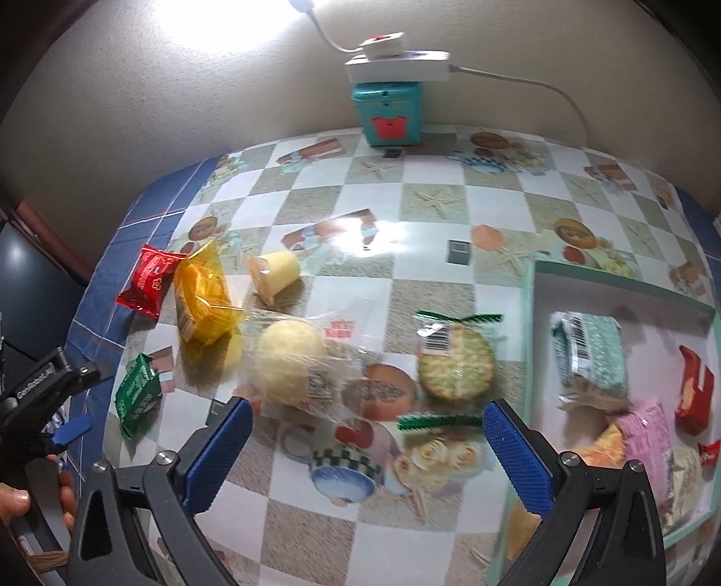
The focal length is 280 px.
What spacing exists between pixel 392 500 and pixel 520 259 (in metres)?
0.208

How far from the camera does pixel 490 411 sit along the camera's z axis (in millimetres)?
99

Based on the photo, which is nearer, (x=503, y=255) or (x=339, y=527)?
(x=339, y=527)

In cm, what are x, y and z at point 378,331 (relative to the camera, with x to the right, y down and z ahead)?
(1.0, 1.0, 20.1)

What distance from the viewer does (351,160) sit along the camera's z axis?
0.987 feet

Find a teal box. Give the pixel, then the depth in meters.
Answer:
(388,114), 0.254 meters

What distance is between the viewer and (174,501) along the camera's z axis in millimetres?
45

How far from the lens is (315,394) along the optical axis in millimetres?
156

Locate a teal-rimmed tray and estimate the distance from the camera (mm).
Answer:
[530,324], 152 mm

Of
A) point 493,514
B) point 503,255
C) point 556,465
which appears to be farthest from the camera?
point 503,255

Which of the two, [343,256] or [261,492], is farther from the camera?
[343,256]

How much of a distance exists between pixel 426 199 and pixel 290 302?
161 mm

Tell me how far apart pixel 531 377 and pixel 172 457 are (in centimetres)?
17.5

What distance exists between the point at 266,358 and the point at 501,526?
19.1 cm

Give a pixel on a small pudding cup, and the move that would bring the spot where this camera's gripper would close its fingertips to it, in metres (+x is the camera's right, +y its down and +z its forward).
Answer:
[275,272], offset (-0.070, -0.071, 0.073)

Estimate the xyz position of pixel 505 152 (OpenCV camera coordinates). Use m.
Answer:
(0.177, -0.208, 0.270)

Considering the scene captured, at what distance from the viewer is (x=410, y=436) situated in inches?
6.51

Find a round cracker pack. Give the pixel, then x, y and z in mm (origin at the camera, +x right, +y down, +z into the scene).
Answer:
[454, 362], at (55, 27, 162)

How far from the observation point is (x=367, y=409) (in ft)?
0.584

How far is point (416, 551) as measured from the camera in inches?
5.10

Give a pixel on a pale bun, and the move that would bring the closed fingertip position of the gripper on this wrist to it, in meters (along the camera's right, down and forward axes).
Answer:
(294, 360), offset (-0.043, -0.011, 0.030)

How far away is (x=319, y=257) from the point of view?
0.786 feet
